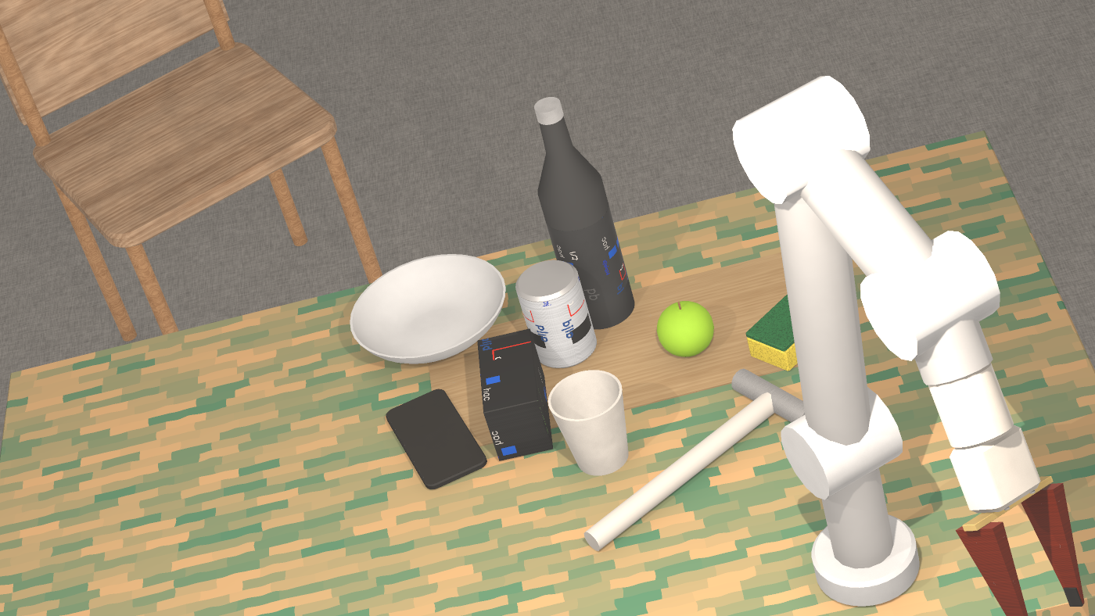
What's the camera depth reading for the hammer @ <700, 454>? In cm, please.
253 cm.
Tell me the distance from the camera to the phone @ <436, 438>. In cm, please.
It's roughly 267 cm from the lens.
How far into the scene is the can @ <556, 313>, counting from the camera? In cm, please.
Looks like 268 cm.
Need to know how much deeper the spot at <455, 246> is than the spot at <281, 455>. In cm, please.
That's about 169 cm.
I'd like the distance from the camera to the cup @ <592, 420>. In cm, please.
The cup @ <592, 420> sits about 251 cm away.
